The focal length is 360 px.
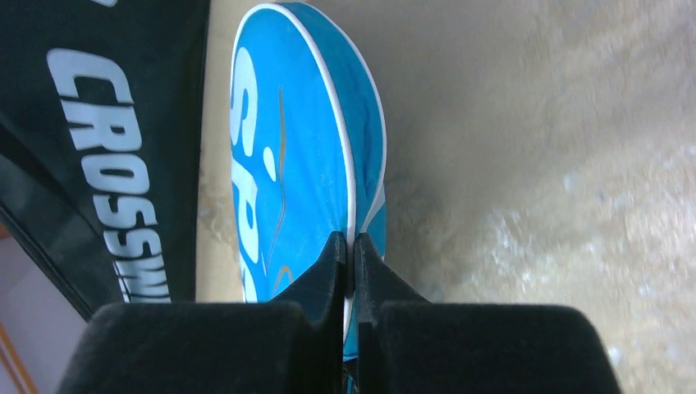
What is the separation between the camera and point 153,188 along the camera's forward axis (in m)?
0.35

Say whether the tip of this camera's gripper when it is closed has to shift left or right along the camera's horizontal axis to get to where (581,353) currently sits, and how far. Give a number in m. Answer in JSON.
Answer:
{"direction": "right", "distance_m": 0.022}

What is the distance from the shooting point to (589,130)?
193mm

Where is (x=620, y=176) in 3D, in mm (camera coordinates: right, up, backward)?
(144, 14, -191)

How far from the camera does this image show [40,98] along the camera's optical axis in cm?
25.3

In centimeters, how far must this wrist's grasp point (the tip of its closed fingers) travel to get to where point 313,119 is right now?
5.6

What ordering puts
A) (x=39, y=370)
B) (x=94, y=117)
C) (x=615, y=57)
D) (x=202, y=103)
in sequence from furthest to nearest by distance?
(x=39, y=370) > (x=202, y=103) > (x=94, y=117) > (x=615, y=57)

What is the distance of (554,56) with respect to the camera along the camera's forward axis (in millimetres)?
191

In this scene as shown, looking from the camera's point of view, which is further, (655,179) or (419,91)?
(419,91)

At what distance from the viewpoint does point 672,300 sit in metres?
0.20

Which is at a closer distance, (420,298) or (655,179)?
(420,298)

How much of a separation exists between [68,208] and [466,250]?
0.34 meters

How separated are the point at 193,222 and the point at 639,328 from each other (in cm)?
42.7

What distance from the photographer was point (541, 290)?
23.4cm

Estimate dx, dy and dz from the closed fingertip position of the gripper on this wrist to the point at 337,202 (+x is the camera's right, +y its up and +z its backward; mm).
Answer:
(-5, 15, 0)

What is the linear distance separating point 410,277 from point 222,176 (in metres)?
0.23

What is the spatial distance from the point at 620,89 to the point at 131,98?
0.34 m

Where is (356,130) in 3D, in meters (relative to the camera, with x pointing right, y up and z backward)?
(0.001, 0.030, -0.145)

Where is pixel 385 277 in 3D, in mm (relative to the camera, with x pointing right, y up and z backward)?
(8, -20, -95)

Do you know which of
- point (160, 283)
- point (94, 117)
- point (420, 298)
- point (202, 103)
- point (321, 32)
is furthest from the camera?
point (160, 283)

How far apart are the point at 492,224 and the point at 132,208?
1.072 feet

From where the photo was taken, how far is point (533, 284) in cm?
23.6

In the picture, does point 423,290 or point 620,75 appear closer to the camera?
point 620,75

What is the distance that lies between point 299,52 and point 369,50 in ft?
0.34

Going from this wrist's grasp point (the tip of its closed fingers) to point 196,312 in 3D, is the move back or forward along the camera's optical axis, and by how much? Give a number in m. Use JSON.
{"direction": "back", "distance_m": 0.116}

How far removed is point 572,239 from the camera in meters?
0.21

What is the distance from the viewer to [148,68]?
29.4cm
